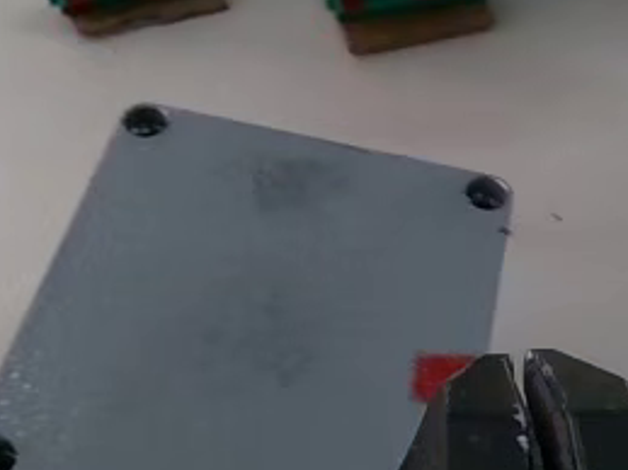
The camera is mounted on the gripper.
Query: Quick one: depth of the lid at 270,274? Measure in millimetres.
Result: 145 mm.
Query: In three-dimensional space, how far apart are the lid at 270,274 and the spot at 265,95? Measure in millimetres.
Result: Estimated: 104 mm.
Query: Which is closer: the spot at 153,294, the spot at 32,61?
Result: The spot at 153,294 is nearer the lens.
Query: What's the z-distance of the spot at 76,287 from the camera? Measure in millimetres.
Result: Maybe 143 mm.
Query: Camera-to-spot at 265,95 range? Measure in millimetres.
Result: Approximately 241 mm.
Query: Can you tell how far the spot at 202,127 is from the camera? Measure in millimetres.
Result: About 163 mm from the camera.
